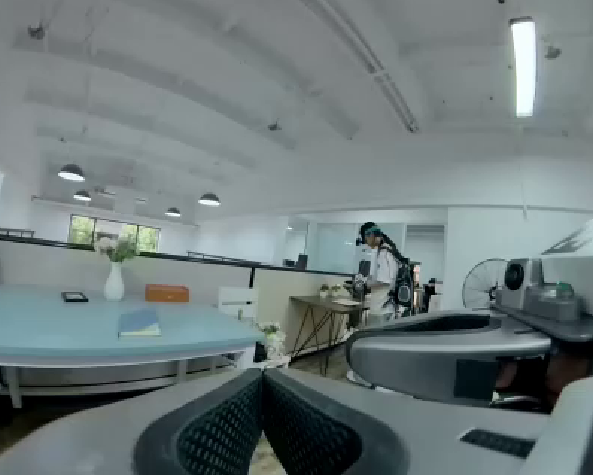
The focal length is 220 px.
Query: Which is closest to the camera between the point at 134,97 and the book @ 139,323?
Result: book @ 139,323
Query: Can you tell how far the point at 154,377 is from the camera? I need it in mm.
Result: 1176
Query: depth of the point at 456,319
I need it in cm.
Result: 13.7
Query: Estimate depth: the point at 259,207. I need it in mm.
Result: 5350
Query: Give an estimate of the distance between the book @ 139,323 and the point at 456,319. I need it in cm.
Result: 89.6
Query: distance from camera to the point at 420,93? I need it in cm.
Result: 259.5
